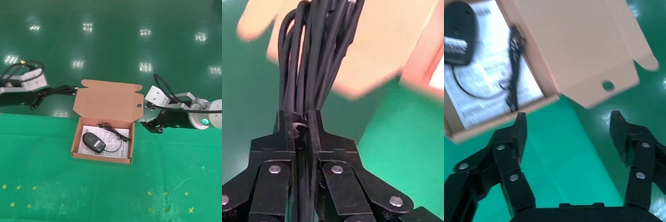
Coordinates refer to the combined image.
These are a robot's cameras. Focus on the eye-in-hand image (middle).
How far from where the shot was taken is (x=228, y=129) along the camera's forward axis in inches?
19.81

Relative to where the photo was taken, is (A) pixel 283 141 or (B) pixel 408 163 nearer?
(A) pixel 283 141

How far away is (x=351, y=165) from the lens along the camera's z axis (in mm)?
128

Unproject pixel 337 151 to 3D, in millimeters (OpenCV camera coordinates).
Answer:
(1, 15, 137)

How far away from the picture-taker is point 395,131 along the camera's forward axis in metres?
0.415

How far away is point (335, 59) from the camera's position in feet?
0.561

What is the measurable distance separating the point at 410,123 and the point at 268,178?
0.312 meters

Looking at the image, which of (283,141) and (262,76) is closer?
(283,141)

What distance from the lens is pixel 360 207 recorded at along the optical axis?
10.5 cm

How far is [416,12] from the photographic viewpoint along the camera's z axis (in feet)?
1.278

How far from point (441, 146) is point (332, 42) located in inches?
10.24

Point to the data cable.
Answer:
(325,36)

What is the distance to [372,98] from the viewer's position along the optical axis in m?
0.432

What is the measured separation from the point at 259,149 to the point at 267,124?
1.134ft

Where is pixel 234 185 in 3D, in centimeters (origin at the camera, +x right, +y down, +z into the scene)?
(-3.1, 2.4, 11.2)

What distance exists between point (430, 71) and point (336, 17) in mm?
258

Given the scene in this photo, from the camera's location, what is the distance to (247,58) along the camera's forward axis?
0.510 meters
